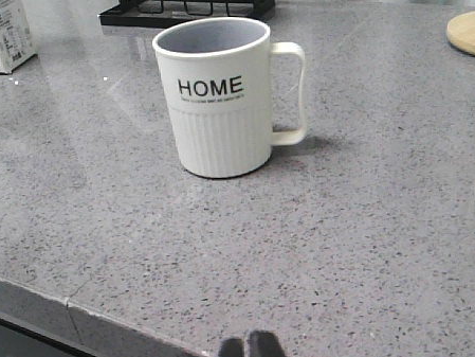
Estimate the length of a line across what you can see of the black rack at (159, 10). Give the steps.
Real size ≈ 24.4 cm
Edges: (110, 9), (272, 9)
Size in pixels = 272 − 110 = 162 px
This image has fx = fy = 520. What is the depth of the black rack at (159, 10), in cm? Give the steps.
Depth = focal length × real size ÷ size in pixels = 520 × 24.4 ÷ 162 = 78.3 cm
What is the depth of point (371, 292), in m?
0.277
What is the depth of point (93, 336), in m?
0.299
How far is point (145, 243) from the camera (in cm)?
33.4
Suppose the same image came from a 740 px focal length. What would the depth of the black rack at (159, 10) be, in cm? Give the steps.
Depth = focal length × real size ÷ size in pixels = 740 × 24.4 ÷ 162 = 111.5 cm
